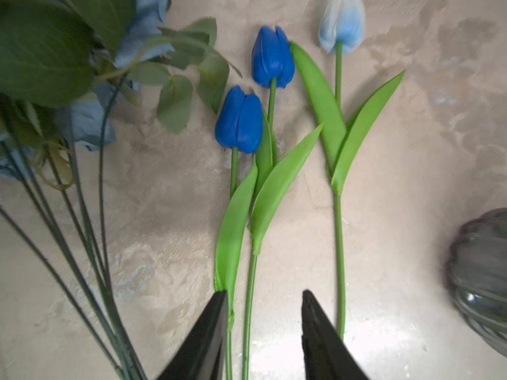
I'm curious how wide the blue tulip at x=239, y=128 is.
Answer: 0.031 meters
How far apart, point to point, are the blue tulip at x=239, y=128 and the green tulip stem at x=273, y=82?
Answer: 0.046 meters
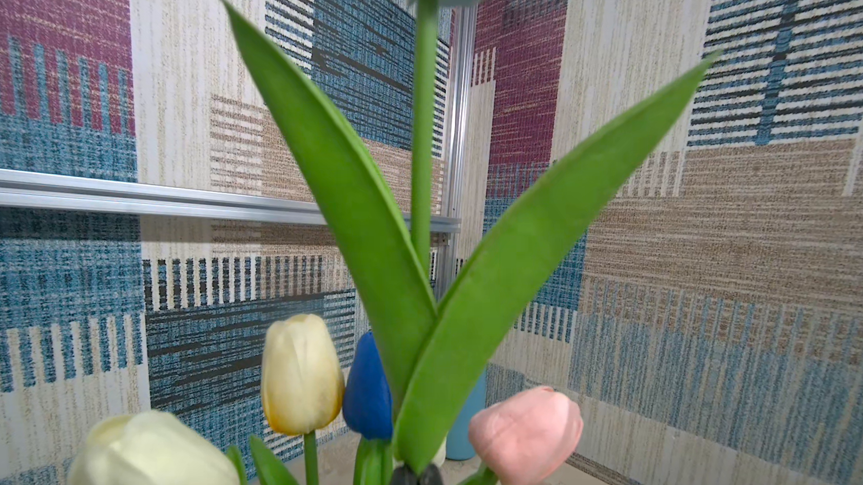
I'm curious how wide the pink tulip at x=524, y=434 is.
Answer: 0.042 meters
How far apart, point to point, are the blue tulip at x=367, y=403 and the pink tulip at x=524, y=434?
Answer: 0.063 meters
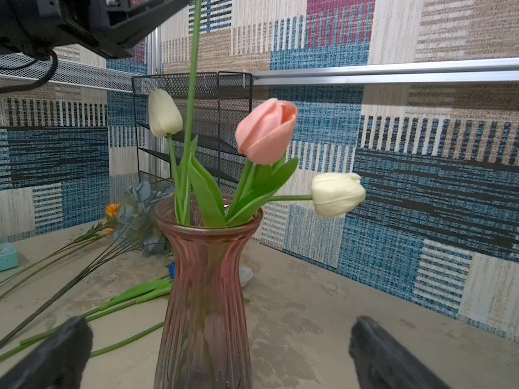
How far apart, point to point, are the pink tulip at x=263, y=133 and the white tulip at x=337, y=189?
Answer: 0.093 meters
